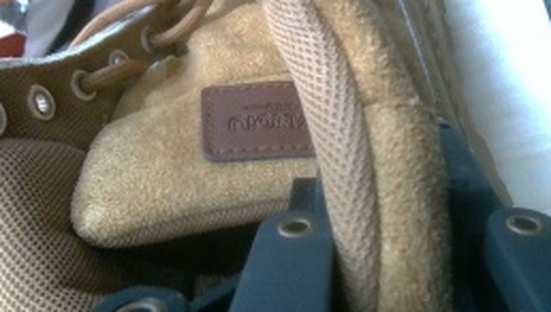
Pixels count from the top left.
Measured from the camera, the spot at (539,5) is 19.3 cm away.
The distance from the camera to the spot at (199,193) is 10.9 cm.
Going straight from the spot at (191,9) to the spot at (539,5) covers 15.3 cm.
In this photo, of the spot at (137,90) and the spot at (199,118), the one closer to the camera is the spot at (199,118).
